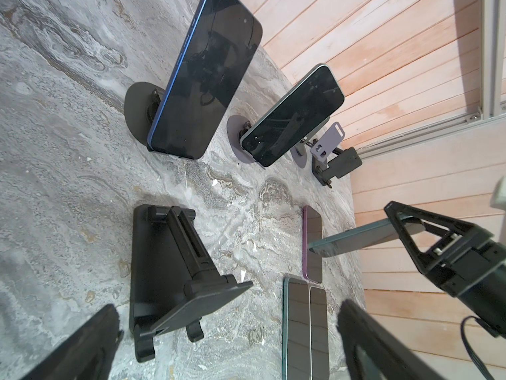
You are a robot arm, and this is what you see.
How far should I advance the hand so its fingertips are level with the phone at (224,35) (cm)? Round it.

17 centimeters from the fingertips.

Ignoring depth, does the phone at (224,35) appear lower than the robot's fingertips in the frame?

No.

